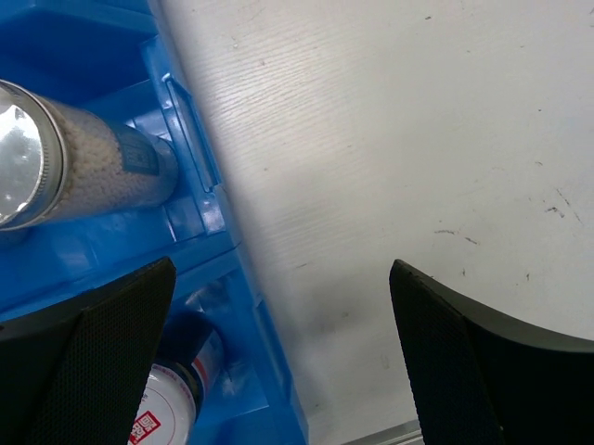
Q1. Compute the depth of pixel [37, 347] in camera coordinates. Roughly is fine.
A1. Around 71 mm

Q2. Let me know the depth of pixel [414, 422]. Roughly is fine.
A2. Around 301 mm

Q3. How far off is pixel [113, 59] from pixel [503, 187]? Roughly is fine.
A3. Around 291 mm

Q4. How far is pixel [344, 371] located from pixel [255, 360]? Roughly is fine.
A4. Around 91 mm

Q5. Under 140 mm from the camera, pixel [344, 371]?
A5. No

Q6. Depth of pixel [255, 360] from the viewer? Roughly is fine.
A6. Around 243 mm

